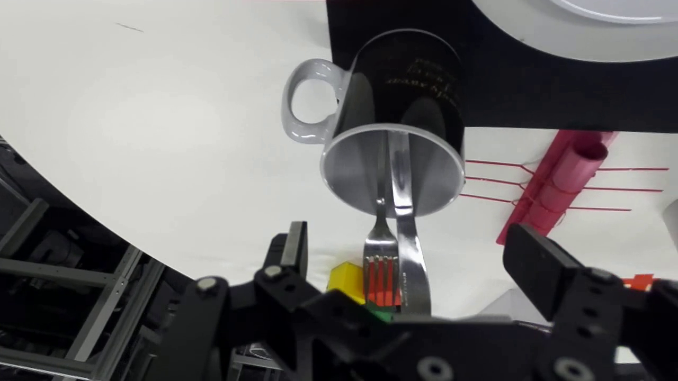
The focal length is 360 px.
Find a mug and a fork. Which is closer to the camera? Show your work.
Mug: at (396, 91), depth ≈ 20.8 cm
Fork: at (380, 250), depth ≈ 24.8 cm
Comparison: 20.8 < 24.8
Answer: mug
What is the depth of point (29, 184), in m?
2.063
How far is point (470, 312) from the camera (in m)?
0.642
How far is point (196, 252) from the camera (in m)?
0.628
